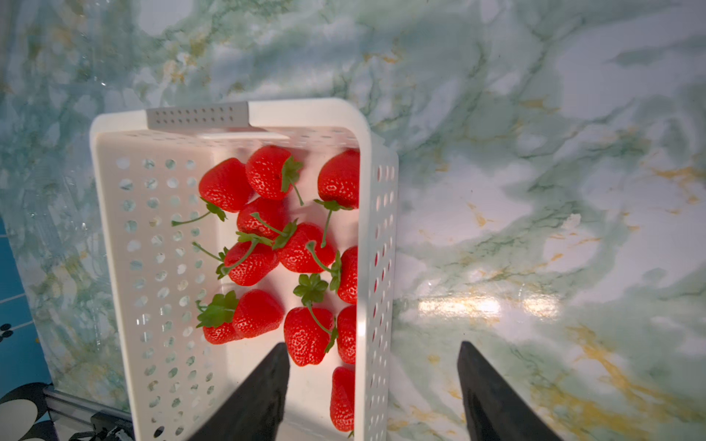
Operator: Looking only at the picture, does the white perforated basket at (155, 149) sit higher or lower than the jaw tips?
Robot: Higher
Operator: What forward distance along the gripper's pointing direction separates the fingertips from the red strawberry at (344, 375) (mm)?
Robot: 67mm
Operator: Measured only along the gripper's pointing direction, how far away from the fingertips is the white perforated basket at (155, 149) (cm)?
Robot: 13.4cm
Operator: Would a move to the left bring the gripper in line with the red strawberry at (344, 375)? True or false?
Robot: True
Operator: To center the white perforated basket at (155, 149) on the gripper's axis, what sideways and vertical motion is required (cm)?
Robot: 17.1cm left; 4.4cm up
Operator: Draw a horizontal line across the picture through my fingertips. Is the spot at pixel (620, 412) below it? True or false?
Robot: True
